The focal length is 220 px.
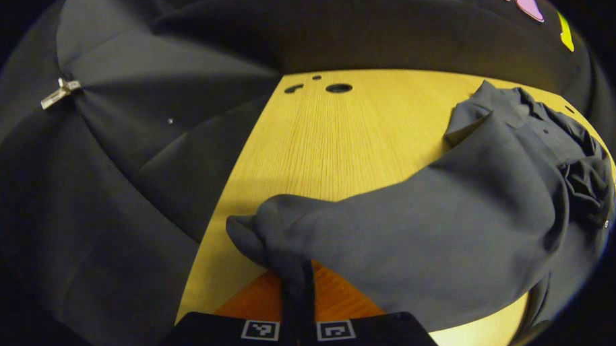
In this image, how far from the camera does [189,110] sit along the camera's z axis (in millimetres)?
429

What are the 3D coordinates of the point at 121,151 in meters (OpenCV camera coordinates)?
(-0.411, -0.053, 0.343)

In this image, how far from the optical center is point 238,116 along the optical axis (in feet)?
1.646

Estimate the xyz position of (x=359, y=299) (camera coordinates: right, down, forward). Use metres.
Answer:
(0.027, 0.075, 0.092)

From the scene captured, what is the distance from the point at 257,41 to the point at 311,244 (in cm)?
48.0

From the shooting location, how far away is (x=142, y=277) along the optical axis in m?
0.327

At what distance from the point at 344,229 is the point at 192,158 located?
44.1 cm

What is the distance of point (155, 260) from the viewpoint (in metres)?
0.369

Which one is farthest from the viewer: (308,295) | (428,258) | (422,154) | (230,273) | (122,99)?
(122,99)

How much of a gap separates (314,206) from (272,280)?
82mm

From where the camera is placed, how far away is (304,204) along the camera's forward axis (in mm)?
183

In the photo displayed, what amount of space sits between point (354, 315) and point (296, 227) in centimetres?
9.5

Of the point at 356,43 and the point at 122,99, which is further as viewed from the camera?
the point at 356,43

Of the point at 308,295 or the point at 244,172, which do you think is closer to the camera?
the point at 308,295

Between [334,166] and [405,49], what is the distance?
41.8 centimetres

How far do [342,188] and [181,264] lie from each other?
1.514 ft

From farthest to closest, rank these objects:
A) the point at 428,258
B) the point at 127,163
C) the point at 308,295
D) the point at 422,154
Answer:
the point at 127,163, the point at 422,154, the point at 428,258, the point at 308,295

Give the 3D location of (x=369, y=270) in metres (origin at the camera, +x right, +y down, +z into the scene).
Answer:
(0.043, 0.077, 0.132)

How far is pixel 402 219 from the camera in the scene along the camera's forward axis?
16.0 cm

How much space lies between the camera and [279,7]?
0.312 metres

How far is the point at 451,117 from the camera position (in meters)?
0.282

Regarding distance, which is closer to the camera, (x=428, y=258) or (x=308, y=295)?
(x=308, y=295)

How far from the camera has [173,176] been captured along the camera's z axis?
1.445 feet
